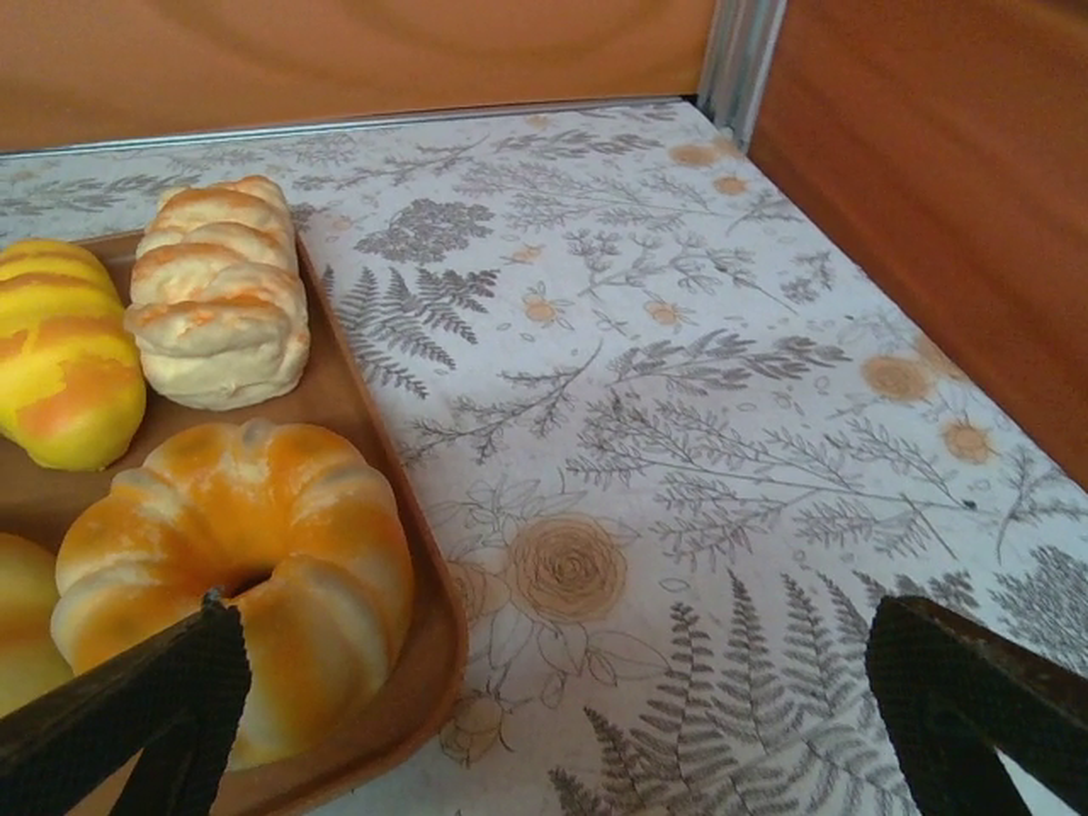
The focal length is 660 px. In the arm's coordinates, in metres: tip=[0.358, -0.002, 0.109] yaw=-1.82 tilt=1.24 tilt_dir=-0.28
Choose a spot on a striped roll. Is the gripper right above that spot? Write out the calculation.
Striped roll: at (218, 289)
Where the gripper would land: below the image
Offset right in the image ≈ -0.113 m
Offset up in the image ≈ 0.149 m
Image right, in the arm's axes = (cos(yaw), sin(yaw)) = (cos(-1.82), sin(-1.82)) = (-0.247, -0.969)
Image up, in the arm's axes = (-sin(yaw), cos(yaw)) = (0.969, -0.247)
Move = offset right × image right + offset up × image up = -0.113 × (-0.247, -0.969) + 0.149 × (0.969, -0.247) = (0.172, 0.073) m
Goal = tip + move = (0.358, -0.002) + (0.172, 0.073) = (0.530, 0.071) m
Distance to move = √(0.172² + 0.073²) = 0.187 m
Lined up (within 0.02 m)? 0.187 ≥ 0.02, so no
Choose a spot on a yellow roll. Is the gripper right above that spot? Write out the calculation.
Yellow roll: at (60, 349)
Where the gripper would land: below the image
Offset right in the image ≈ -0.158 m
Offset up in the image ≈ 0.123 m
Image right, in the arm's axes = (cos(yaw), sin(yaw)) = (cos(-1.82), sin(-1.82)) = (-0.247, -0.969)
Image up, in the arm's axes = (-sin(yaw), cos(yaw)) = (0.969, -0.247)
Move = offset right × image right + offset up × image up = -0.158 × (-0.247, -0.969) + 0.123 × (0.969, -0.247) = (0.158, 0.123) m
Goal = tip + move = (0.358, -0.002) + (0.158, 0.123) = (0.516, 0.121) m
Distance to move = √(0.158² + 0.123²) = 0.200 m
Lined up (within 0.02 m)? 0.200 ≥ 0.02, so no
